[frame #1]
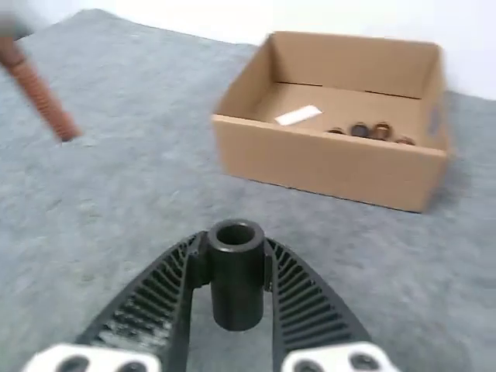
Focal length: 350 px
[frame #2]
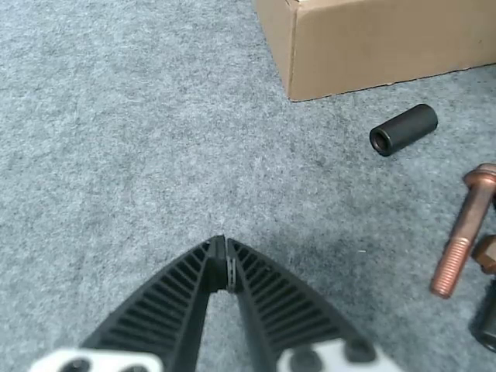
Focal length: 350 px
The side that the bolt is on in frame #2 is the right.
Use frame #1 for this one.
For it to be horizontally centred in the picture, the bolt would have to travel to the right.
